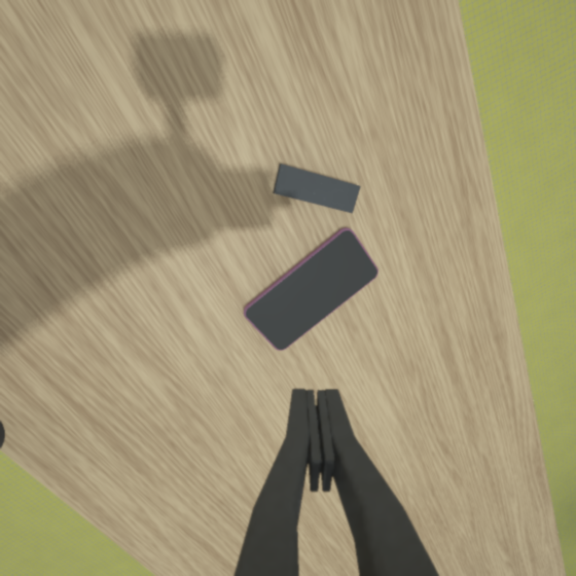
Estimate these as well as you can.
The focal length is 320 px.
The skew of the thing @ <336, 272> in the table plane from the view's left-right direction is 37 deg.
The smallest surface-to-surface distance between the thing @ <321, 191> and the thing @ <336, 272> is 0.6 inches.
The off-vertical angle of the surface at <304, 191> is 90 deg.
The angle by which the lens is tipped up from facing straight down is 23 deg.
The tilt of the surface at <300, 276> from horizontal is 0 deg.
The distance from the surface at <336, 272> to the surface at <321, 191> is 3.3 inches.
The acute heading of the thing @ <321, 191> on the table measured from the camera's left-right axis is 14 deg.
